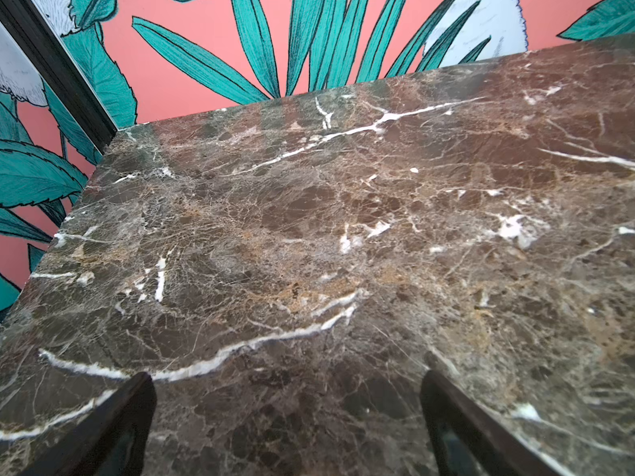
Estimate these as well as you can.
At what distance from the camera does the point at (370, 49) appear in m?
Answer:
around 0.369 metres
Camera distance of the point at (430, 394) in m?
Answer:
around 0.097 metres
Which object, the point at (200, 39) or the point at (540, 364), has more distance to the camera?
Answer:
the point at (200, 39)
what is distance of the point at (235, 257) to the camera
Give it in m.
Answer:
around 0.212 metres
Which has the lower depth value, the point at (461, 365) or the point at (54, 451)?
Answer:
the point at (54, 451)
